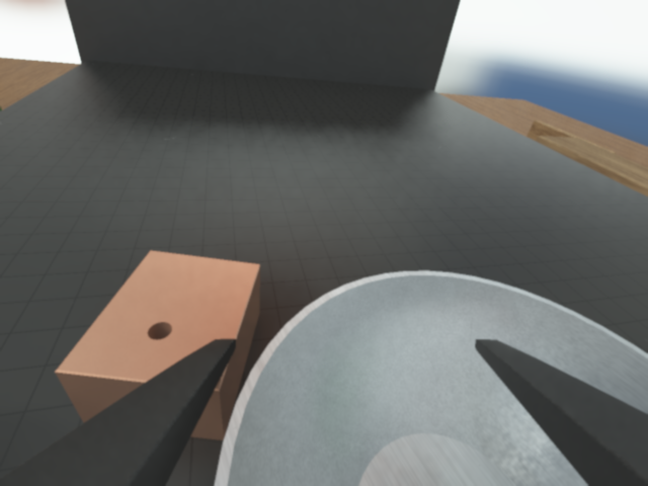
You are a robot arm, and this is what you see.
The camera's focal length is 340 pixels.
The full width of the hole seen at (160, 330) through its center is 9 mm.
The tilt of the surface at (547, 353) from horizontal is 62 degrees.
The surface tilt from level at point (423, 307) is 68 degrees.
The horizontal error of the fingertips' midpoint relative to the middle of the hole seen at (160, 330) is 73 mm.
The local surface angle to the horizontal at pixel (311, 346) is 69 degrees.
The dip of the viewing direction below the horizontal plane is 35 degrees.
